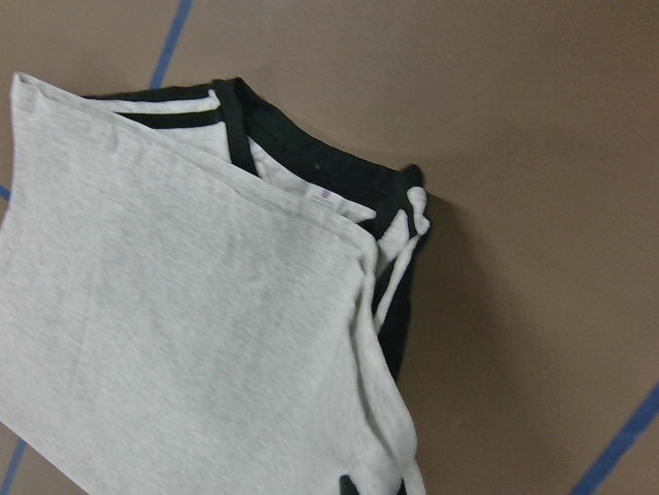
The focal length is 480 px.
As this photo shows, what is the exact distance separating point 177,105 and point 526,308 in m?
0.287

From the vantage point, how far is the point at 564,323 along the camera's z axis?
0.938 ft

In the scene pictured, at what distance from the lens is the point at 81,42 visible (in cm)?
39.0

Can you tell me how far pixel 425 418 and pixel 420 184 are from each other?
157mm

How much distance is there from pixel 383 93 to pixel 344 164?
5.2 cm

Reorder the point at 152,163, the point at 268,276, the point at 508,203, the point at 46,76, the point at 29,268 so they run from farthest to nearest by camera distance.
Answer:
the point at 29,268, the point at 46,76, the point at 152,163, the point at 268,276, the point at 508,203

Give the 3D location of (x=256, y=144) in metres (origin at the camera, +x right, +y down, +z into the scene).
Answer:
(-0.053, -0.073, 0.343)

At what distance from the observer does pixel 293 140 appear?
33.3 centimetres

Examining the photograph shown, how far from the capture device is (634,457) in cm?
27.9

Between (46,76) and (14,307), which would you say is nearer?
(46,76)

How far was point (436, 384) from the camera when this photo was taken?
12.47 inches

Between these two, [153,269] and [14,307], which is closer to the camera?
[153,269]

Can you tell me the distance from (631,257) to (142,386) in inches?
14.59

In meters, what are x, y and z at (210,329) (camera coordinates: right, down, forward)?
(-0.093, 0.065, 0.370)

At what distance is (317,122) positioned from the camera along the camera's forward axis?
1.073 feet

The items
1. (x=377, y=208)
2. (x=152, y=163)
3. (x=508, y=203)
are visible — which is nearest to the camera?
(x=508, y=203)

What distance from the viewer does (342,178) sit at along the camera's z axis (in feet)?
1.061

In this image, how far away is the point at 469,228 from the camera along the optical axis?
0.984ft

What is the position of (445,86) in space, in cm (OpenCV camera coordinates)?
(7.1, -9.9, 29.6)

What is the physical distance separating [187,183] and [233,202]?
0.042 meters

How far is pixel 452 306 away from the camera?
0.308 m

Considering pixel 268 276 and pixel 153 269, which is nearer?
pixel 268 276

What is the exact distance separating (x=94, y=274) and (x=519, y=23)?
0.369 meters
